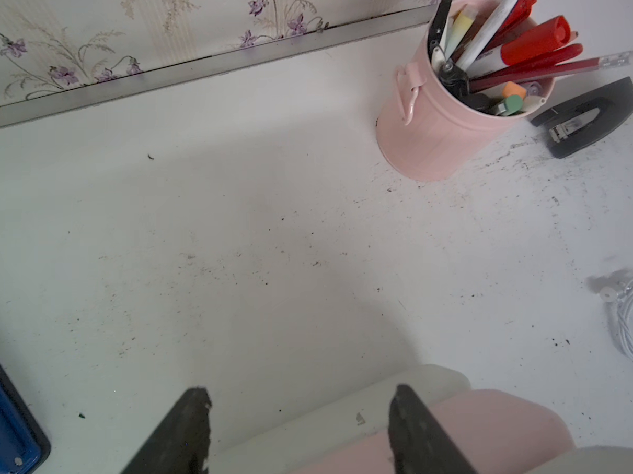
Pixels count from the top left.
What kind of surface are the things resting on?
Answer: A white surface with dark specks
Work out how far the surface at (620, 210) is from the camera's viewpoint.
Answer: 364 millimetres
Work out how far the surface at (616, 369) is from the camera's viewpoint.
Answer: 334 millimetres
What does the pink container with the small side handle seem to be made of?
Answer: It seems to be made of painted metal.
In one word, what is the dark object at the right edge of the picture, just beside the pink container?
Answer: Stapler
Of the two, the pink cup at (445, 133) and the black stapler at (585, 118), which one is farther back?
Answer: The black stapler
